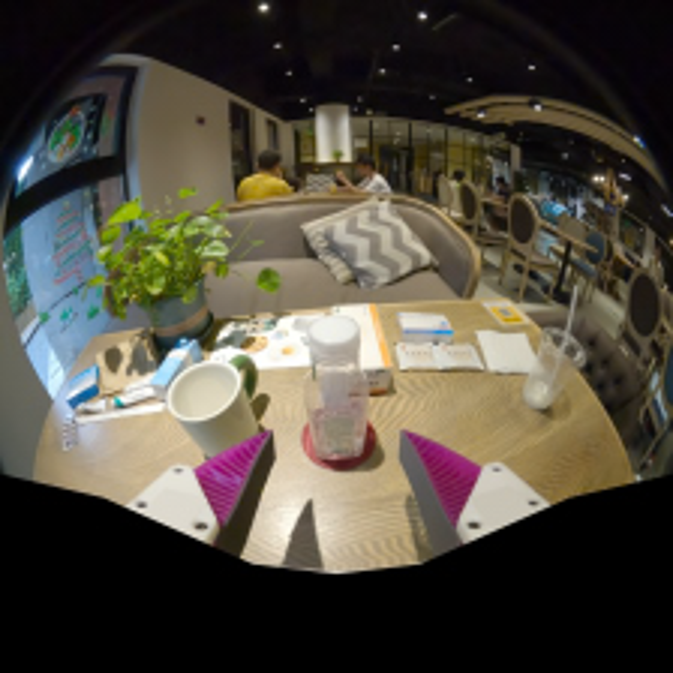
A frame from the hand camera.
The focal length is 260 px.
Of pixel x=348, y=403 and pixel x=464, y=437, pixel x=348, y=403 is higher.
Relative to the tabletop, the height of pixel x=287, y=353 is 0.0 cm.
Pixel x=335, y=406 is 10.3 cm above the tabletop.
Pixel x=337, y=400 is 10.9 cm above the tabletop.
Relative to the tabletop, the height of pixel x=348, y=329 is 16.4 cm.
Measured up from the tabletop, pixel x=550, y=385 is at 5.0 cm.
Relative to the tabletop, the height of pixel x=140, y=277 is 16.1 cm.
